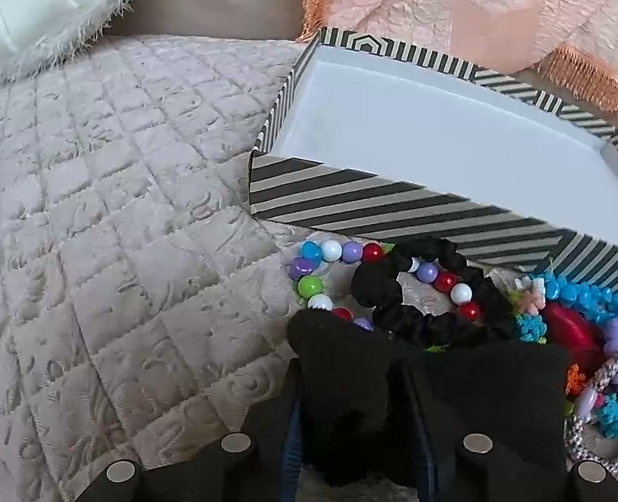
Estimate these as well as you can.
> What's the depth to the point at 453,234?
(a) 0.269 meters
(b) 0.162 meters
b
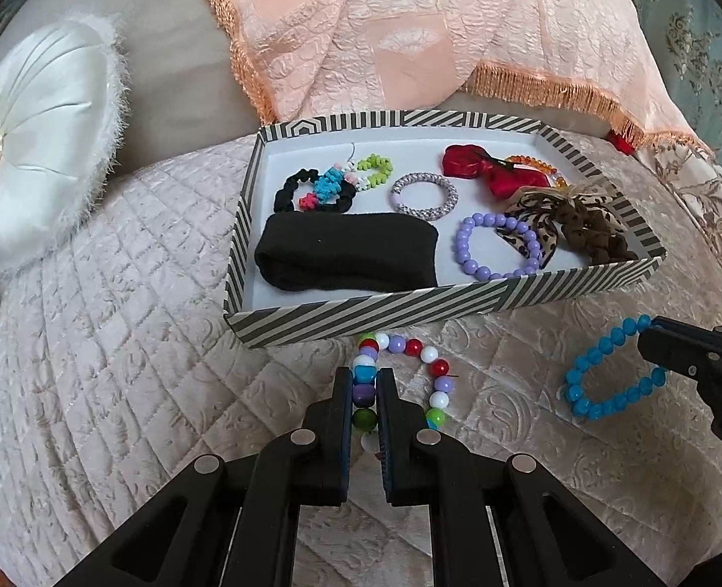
> What's the depth to the point at 561,176?
(a) 0.264 meters
(b) 0.126 meters
a
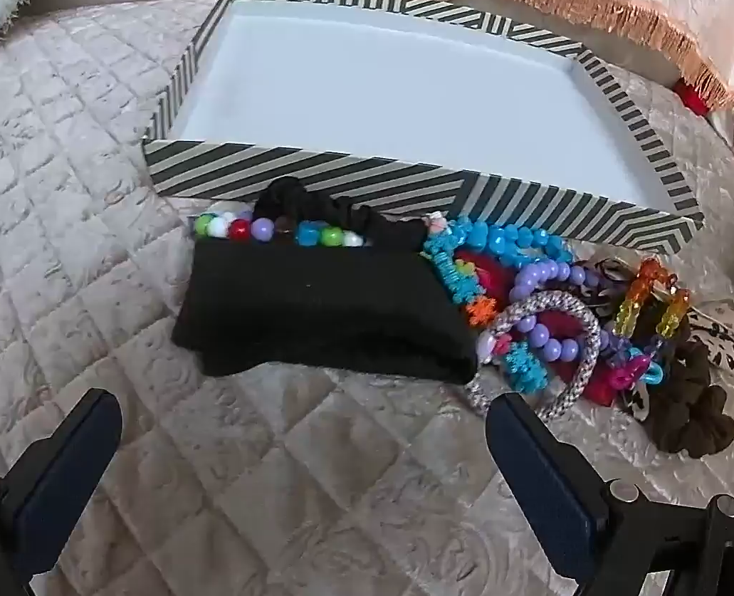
> What's the depth to the point at 87,154?
(a) 0.345 meters
(b) 0.965 meters
(c) 0.206 meters
(d) 0.577 meters
c
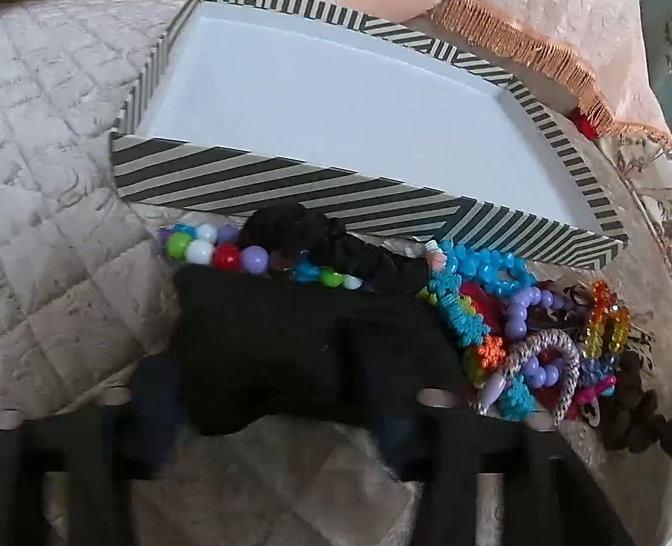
> What's the depth to the point at 157,60?
(a) 0.479 meters
(b) 0.267 meters
(c) 0.149 meters
(d) 0.083 meters
c
